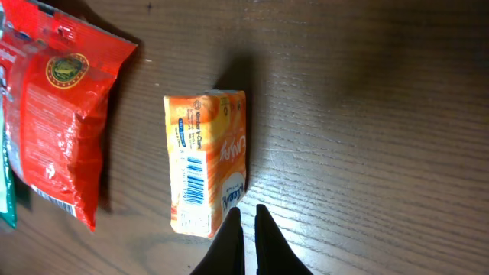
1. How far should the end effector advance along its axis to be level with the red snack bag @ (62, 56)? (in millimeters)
107 millimetres
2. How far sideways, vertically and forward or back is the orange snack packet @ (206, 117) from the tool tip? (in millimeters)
16 millimetres to the left, 32 millimetres up and 36 millimetres forward
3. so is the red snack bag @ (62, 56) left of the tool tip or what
yes
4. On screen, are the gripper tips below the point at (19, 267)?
no
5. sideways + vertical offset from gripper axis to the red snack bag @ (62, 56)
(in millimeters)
127 millimetres to the left and 50 millimetres up
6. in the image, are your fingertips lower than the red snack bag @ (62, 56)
yes
